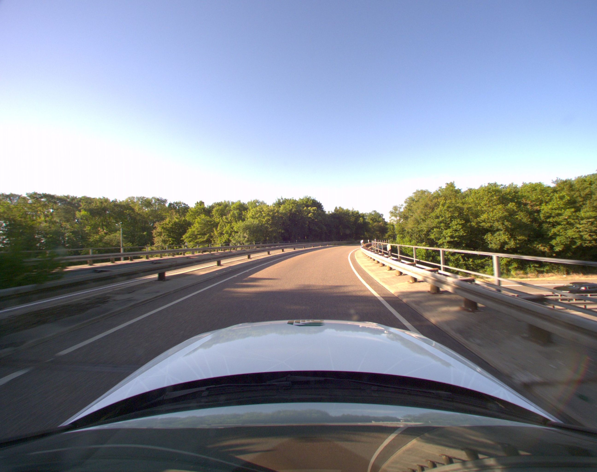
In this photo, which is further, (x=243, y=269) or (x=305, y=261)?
(x=305, y=261)

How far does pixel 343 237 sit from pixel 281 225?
31.9 m

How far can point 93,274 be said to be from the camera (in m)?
4.82

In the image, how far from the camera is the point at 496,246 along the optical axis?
36613 mm

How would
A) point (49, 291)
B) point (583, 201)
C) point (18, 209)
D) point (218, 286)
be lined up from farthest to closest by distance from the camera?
point (18, 209) > point (583, 201) > point (218, 286) > point (49, 291)

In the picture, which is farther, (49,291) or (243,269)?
(243,269)

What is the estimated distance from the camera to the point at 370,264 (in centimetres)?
1216

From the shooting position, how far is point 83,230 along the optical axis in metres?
75.4

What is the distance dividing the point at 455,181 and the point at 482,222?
21.2 metres

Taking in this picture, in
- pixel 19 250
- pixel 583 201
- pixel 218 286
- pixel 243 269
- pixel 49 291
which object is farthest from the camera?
pixel 583 201

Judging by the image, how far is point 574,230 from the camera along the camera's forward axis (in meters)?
34.9

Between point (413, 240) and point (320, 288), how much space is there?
138 feet

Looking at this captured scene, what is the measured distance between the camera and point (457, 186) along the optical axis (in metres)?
57.8

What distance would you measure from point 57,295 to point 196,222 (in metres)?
50.2

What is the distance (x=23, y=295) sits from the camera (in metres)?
3.65

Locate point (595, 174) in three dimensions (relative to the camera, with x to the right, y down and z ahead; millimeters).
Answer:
(56546, -11547, 43141)

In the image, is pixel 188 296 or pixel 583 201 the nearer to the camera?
pixel 188 296

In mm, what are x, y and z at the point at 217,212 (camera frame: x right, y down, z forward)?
(-22427, -5774, 58722)

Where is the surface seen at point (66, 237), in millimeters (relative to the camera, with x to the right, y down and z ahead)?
(-82670, 938, 78313)

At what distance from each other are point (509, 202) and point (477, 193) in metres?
4.75

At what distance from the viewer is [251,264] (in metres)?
12.5

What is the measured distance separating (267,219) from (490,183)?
42.9 meters

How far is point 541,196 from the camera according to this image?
124 feet
